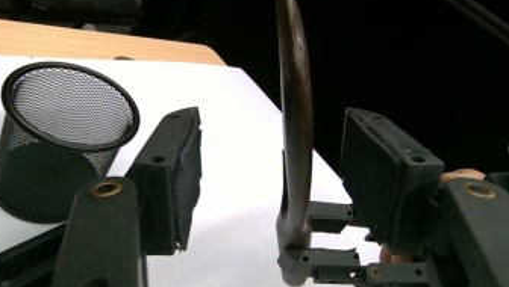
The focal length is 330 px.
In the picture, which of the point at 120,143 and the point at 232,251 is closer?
the point at 120,143

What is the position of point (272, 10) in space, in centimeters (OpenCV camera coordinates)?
(7.1, -55.4, 134.3)

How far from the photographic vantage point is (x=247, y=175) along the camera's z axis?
452mm

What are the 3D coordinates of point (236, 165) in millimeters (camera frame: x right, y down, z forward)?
(-24, 30, 455)

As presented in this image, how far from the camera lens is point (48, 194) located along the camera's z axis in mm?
239

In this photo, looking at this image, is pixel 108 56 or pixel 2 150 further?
pixel 108 56

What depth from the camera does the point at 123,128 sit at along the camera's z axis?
0.261 metres

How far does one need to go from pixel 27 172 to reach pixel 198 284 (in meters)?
0.171

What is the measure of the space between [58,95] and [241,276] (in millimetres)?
237

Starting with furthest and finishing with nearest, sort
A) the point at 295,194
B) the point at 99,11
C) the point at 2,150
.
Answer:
the point at 99,11, the point at 2,150, the point at 295,194

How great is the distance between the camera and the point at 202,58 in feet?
2.165

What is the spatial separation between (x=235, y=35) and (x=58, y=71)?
129.8cm

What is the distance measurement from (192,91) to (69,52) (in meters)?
0.181

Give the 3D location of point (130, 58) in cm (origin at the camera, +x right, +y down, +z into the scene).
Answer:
(-19.6, -13.6, 51.4)

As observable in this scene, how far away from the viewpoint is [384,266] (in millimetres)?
175

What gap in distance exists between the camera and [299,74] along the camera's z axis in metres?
0.082

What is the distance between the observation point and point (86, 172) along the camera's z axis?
0.778 feet

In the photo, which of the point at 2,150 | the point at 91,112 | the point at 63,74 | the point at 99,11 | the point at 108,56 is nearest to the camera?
the point at 2,150

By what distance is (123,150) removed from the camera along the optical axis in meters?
0.358

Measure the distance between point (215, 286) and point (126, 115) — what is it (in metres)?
0.177

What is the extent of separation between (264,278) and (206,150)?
17.7 centimetres

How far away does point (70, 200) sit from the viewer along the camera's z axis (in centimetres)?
25.3

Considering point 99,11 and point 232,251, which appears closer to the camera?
point 232,251
